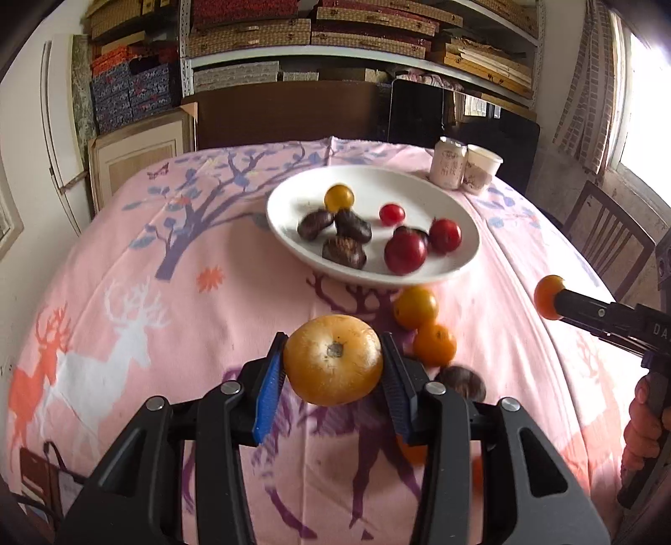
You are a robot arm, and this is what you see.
In a y-up frame laid over the photo, is the y component of the offset vector from the orange seen at (434,345) toward the small cherry tomato seen at (392,214) positive or negative?
=> positive
If pixel rows were numbered from the bottom of the photo upward, which of the small cherry tomato seen at (392,214) or the orange seen at (434,345) would sit on a lower-numbered row?
=> the orange
